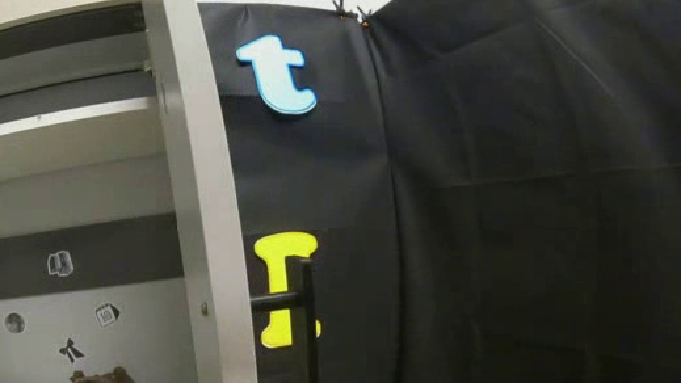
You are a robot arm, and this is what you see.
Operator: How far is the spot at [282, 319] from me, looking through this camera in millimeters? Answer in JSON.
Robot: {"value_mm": 1003}
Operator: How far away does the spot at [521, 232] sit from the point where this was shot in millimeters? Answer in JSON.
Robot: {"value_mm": 901}
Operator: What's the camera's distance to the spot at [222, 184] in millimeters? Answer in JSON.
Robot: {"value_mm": 161}
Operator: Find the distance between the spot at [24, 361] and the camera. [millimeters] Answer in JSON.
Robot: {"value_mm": 505}
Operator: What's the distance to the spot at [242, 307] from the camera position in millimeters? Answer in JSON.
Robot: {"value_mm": 157}
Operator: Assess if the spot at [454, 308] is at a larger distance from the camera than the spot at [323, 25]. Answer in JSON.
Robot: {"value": false}
